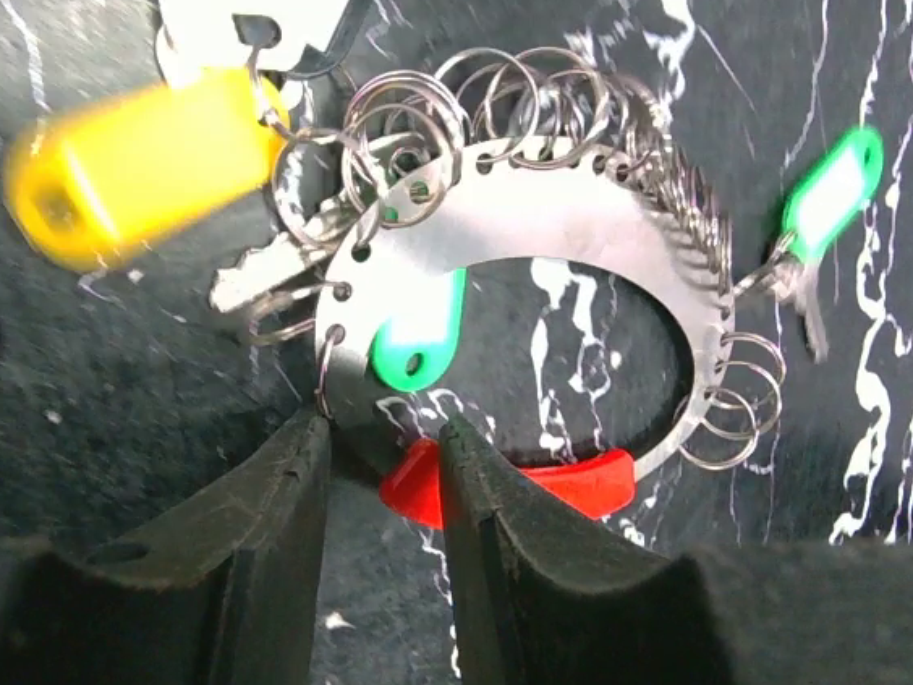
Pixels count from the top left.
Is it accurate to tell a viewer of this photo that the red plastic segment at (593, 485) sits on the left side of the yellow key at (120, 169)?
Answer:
no
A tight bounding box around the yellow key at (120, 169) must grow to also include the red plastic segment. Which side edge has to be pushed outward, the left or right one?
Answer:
right
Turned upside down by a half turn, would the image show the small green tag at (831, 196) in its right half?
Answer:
no
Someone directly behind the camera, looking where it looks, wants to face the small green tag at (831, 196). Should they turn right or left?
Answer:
right
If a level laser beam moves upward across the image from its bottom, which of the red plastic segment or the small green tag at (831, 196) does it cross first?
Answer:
the red plastic segment
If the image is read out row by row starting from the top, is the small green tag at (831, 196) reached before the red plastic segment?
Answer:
yes
